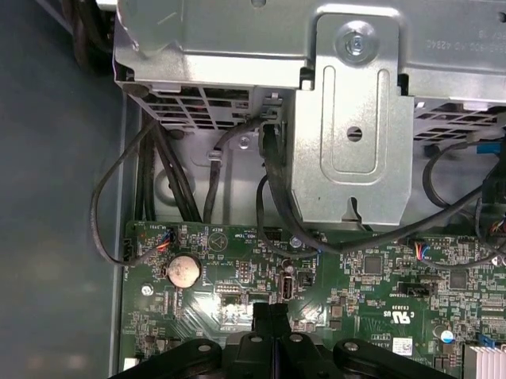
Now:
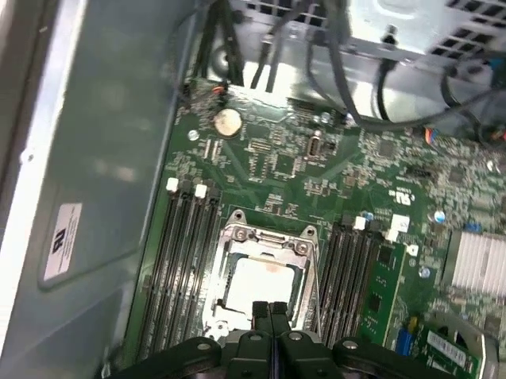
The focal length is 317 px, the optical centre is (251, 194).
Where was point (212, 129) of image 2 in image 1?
[168, 280]
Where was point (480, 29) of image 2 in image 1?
[457, 127]
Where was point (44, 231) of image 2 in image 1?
out of view
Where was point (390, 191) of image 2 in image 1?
[385, 312]
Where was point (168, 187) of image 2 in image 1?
[126, 366]
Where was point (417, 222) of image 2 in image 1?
[422, 342]
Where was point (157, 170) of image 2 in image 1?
[112, 342]
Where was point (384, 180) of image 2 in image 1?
[376, 301]
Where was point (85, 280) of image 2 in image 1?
out of view
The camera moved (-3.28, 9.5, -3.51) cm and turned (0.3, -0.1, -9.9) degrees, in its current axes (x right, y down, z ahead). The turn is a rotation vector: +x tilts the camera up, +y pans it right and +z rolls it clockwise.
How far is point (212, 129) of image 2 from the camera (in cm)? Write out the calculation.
Same point in image 1: (168, 280)
Lens distortion: small
Without the rotation = (168, 280) rotated by (-0.3, 0.1, 9.9) degrees = (155, 266)
Parallax in y = 266 - 129 = 137 px
Pixels from centre = 266 - 194 = 72 px
Depth = (focal length * move down - pixels from centre * move ahead) / parallax = (317 * 9.5 - 72 * (-3.51)) / 137 = (3011.5 - (-252.72)) / 137 = 3264.22 / 137 = 23.8 cm
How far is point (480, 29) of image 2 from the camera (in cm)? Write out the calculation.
Same point in image 1: (457, 127)
Lens distortion: small
Without the rotation = (457, 127) rotated by (-0.3, 0.1, 9.9) degrees = (466, 165)
Parallax in y = 165 - 29 = 136 px
Pixels from centre = 165 - 194 = -29 px
Depth = (focal length * move down - pixels from centre * move ahead) / parallax = (317 * 9.5 - (-29) * (-3.51)) / 136 = (3011.5 - 101.79) / 136 = 2909.71 / 136 = 21.4 cm
